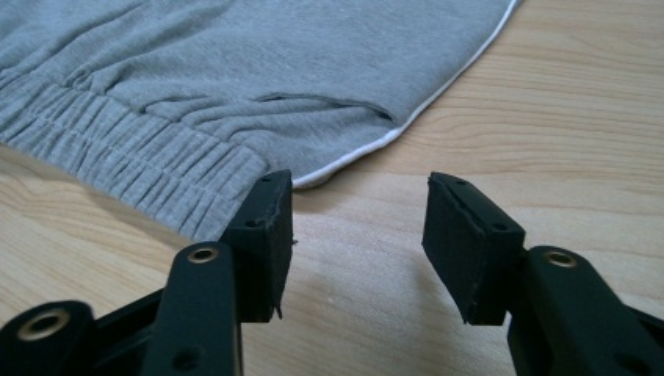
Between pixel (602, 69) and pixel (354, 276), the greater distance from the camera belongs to pixel (602, 69).
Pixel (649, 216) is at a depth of 4.6 inches.
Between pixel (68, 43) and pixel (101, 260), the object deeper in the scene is pixel (68, 43).
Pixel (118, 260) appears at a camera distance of 5.2 inches.
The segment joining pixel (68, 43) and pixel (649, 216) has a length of 11.1 inches.
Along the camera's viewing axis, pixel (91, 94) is 6.6 inches out.
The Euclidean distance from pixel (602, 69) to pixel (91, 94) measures 9.7 inches.
